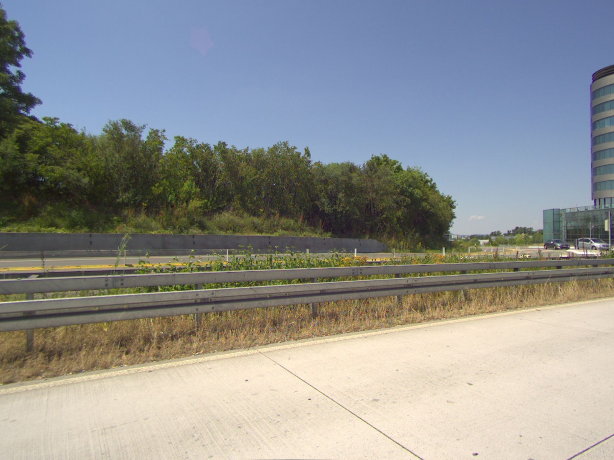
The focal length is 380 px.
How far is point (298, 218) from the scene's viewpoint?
27238 mm

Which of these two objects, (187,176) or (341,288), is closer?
(341,288)

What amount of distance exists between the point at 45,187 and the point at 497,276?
2097 cm

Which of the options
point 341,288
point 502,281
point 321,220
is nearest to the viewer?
point 341,288

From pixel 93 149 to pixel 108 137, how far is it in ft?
10.3

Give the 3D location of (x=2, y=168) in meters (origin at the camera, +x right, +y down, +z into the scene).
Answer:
(-14.75, -2.86, 17.86)

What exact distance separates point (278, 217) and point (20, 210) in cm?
1438

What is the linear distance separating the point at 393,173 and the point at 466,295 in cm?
3185

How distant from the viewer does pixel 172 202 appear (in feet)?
71.9

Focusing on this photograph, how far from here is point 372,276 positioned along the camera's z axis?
8175 millimetres

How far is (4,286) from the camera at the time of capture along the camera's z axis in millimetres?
4147

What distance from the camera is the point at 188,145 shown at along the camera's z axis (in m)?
24.9

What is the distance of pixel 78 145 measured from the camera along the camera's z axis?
19.3m

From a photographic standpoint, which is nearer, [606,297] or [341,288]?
[341,288]

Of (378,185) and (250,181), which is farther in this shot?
(378,185)

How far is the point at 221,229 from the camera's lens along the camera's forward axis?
22212 millimetres

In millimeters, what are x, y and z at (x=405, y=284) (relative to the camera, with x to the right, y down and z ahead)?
(1881, 999, 7270)

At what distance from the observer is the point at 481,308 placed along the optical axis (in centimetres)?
764

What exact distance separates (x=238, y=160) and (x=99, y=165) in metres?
10.8

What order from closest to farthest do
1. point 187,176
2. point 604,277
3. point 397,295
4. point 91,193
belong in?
point 397,295 → point 604,277 → point 91,193 → point 187,176

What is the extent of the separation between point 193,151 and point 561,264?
20.6 m

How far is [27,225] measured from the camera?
16.6m

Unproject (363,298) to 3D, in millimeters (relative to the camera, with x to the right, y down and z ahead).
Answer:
(1142, 1323, 7674)
